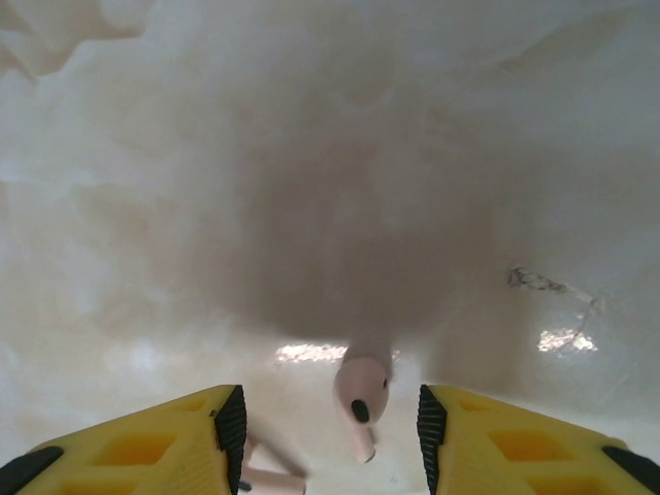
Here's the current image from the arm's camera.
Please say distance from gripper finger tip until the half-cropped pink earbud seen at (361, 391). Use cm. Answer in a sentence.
The distance separating the half-cropped pink earbud seen at (361, 391) from the fingertips is 0.7cm.
